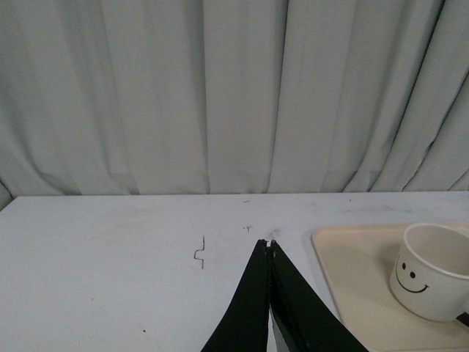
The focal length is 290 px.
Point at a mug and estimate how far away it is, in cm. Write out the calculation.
Location: (429, 281)
Endpoints: (429, 224), (429, 319)
Span in the image = 319 - 224 = 95 px
Real span ≈ 11.7 cm
Depth = focal length * real span / span in the image = 290 * 11.7 / 95 = 35.7 cm
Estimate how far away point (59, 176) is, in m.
0.571
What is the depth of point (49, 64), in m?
0.429
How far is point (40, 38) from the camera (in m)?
0.410
